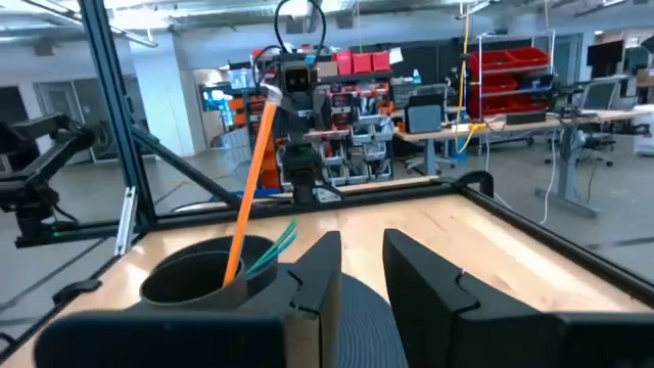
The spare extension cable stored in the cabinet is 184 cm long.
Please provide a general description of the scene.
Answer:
The photo shows a light wooden tabletop in a workshop or laboratory, with dark gripper fingers in the foreground. Dark cup-like containers stand on the left side of the table, near a round, dark mat. Behind the table are robotic equipment, shelves of supplies, workbenches and office chairs.
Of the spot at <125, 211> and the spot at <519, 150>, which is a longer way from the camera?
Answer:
spot at <519, 150>
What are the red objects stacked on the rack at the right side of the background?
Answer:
Red storage bins
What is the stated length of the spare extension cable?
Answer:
184 cm
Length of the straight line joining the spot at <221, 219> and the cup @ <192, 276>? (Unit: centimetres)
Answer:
48
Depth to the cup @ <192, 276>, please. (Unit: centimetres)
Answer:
29
